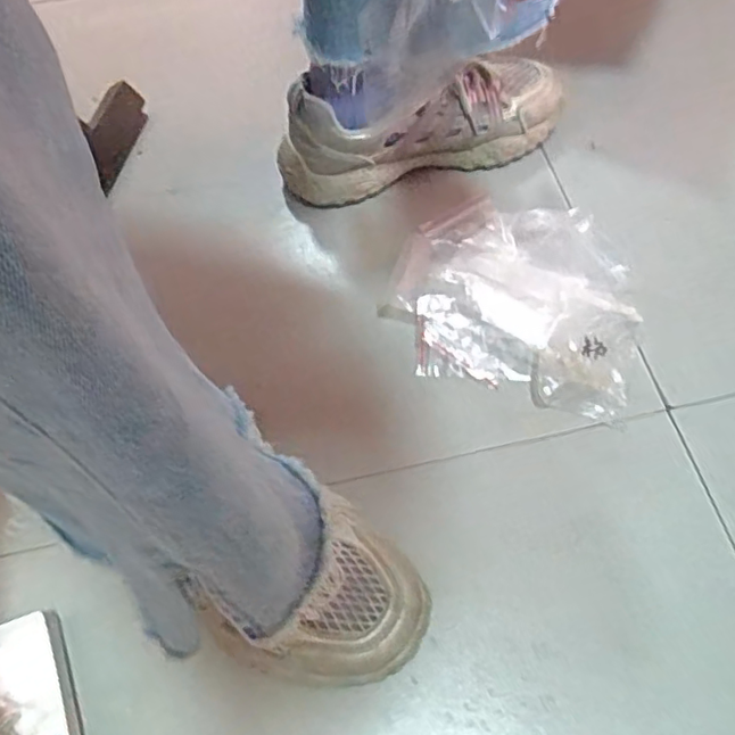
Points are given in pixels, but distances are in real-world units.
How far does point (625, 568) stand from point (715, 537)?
0.063m

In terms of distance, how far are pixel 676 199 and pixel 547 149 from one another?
13.9cm

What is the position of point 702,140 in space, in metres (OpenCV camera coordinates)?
(0.324, -0.219, 0.644)

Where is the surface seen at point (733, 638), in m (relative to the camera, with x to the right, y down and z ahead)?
(0.219, 0.162, 0.399)

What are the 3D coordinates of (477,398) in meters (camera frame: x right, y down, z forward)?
(0.079, 0.022, 0.477)

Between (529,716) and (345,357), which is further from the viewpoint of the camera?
(345,357)

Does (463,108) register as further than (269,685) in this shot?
Yes

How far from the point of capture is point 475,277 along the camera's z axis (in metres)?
0.493

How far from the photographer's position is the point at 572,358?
1.555ft

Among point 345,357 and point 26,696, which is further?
point 345,357

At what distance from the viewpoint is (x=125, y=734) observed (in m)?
0.382

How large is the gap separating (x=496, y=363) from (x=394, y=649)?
21.1cm

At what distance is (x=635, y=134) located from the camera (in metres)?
0.641

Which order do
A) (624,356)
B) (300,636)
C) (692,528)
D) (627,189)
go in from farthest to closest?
(627,189) → (624,356) → (692,528) → (300,636)

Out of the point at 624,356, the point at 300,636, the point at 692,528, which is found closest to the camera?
the point at 300,636

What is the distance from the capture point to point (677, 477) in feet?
1.467

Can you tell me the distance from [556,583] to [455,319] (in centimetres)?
18.9

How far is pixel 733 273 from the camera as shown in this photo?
1.885 ft

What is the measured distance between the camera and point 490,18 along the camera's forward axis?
0.887 feet

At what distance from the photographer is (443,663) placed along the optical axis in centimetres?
39.5

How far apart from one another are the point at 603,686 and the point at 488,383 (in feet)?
0.664

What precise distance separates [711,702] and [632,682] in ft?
0.147

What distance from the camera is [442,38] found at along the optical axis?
457 mm
